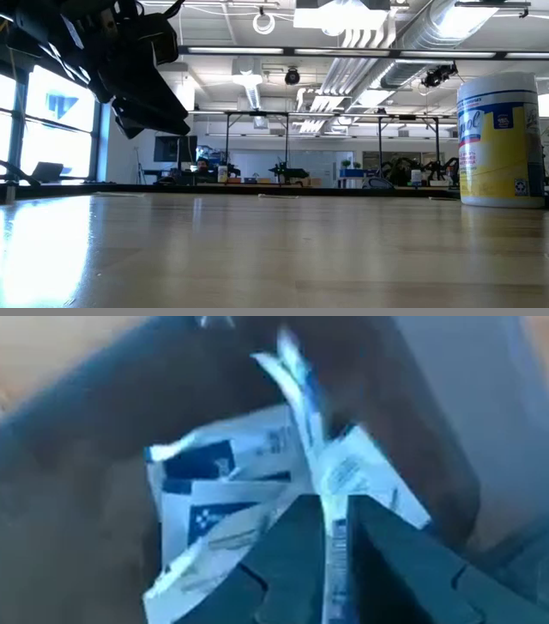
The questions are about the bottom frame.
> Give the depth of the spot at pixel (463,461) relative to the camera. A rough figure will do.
Close to 0.20 metres.
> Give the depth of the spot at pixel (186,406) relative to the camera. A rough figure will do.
Close to 0.16 metres.
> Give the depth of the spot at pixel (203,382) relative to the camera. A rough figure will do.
Close to 0.16 metres.
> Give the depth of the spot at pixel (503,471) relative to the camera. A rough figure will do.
Close to 0.20 metres.
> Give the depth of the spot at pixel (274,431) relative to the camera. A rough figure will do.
Close to 0.16 metres.
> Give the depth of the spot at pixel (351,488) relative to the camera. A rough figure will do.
Close to 0.17 metres.
